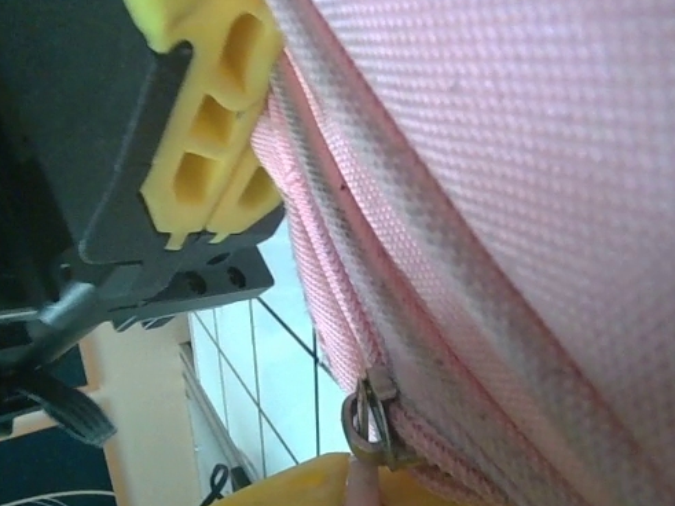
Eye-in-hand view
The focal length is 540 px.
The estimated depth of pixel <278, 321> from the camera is 333mm.
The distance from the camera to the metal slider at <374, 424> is 78mm.
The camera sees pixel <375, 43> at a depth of 69mm.
